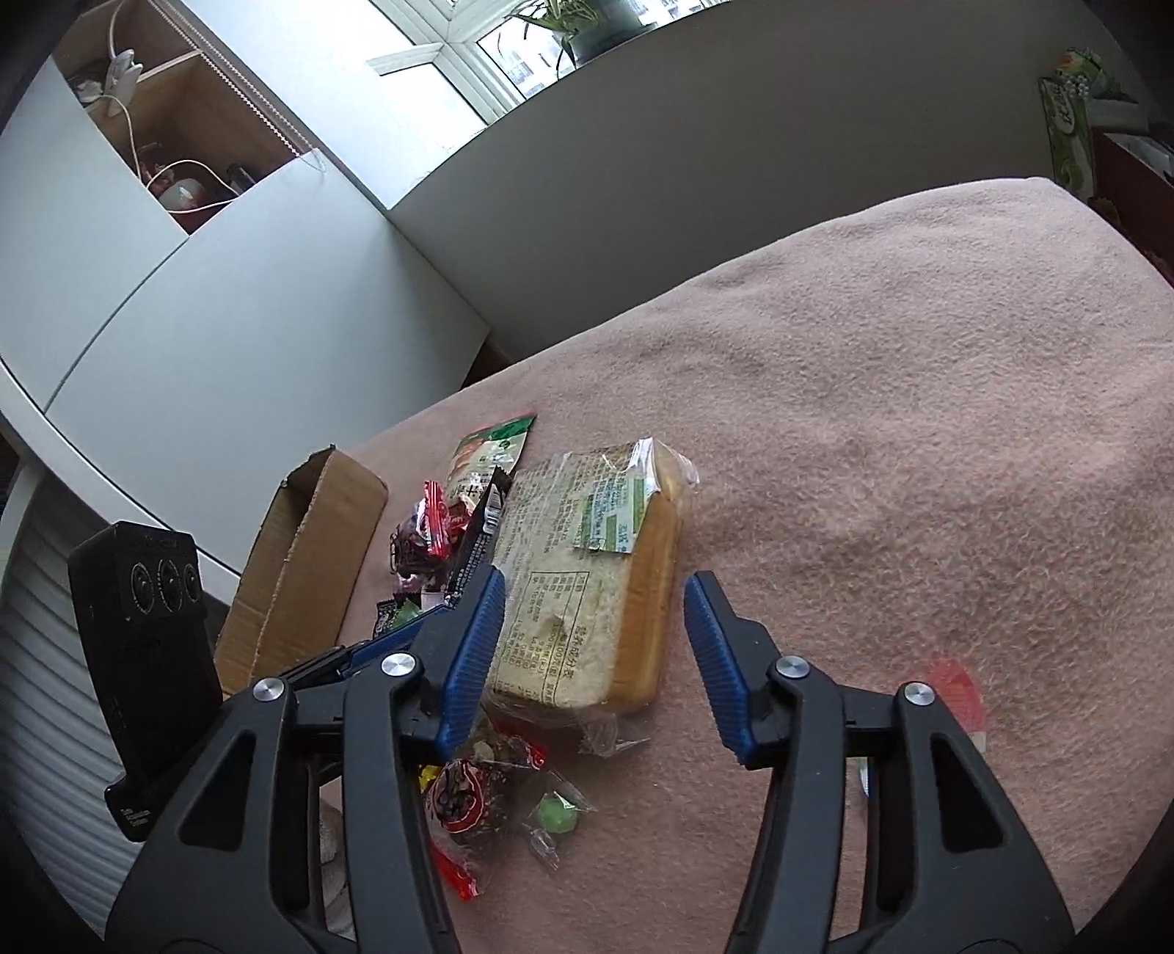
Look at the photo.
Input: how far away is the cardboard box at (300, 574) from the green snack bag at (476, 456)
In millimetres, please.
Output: Best guess: 164 mm.
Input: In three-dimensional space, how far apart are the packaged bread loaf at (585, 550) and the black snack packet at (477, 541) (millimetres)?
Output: approx 71 mm
